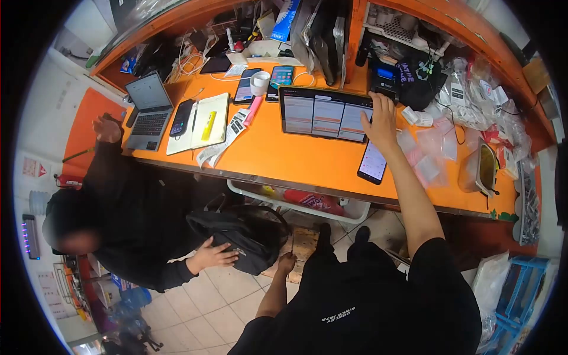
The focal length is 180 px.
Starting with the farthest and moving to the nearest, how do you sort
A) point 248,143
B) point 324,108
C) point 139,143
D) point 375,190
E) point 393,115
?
point 139,143 > point 248,143 > point 375,190 > point 324,108 > point 393,115

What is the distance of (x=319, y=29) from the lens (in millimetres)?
343

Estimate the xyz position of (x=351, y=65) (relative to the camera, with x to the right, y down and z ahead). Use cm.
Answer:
(18.1, -36.9, 45.6)

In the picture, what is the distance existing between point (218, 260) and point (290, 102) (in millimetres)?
583

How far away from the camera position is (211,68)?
25.41 inches

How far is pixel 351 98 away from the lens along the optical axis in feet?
1.296

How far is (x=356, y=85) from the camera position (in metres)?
0.557

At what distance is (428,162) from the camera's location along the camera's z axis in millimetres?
477

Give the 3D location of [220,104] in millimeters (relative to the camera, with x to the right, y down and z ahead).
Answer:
(-268, -298, 586)

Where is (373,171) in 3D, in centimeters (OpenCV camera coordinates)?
(23.3, -3.9, 49.3)

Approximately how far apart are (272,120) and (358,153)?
0.937ft

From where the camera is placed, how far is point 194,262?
0.580m

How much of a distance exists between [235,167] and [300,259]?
0.581 meters

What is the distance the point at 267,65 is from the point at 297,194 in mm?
682

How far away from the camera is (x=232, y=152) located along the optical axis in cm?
55.1

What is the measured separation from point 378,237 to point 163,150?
4.769 feet

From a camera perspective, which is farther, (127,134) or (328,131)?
(127,134)

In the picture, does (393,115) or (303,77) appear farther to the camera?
(303,77)

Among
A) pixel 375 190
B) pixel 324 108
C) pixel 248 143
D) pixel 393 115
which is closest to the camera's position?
pixel 393 115

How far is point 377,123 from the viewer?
1.217ft

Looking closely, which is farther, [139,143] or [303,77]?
[139,143]

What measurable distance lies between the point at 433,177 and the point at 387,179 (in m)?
0.177

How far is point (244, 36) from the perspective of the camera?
490 mm
